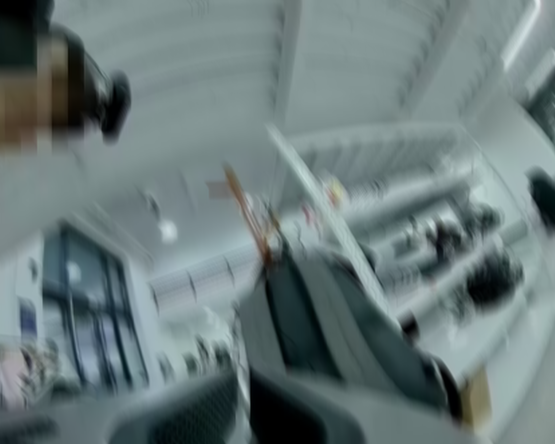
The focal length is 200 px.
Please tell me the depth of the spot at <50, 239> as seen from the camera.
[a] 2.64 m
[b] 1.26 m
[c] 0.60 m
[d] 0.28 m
[a] 2.64 m
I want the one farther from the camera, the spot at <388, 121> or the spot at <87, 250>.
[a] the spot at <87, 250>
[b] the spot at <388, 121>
[a] the spot at <87, 250>
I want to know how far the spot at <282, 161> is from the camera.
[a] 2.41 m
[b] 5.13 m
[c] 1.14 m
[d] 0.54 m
[c] 1.14 m
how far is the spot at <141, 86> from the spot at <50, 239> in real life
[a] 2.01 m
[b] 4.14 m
[b] 4.14 m
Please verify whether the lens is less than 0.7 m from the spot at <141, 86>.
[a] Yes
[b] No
[b] No
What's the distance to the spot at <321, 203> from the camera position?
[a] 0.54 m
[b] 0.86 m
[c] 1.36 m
[b] 0.86 m
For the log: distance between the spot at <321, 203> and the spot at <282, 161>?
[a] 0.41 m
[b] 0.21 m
[a] 0.41 m
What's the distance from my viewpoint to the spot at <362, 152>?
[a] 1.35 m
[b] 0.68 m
[a] 1.35 m
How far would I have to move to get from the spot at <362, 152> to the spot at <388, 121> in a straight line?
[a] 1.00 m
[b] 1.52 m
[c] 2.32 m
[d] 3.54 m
[c] 2.32 m
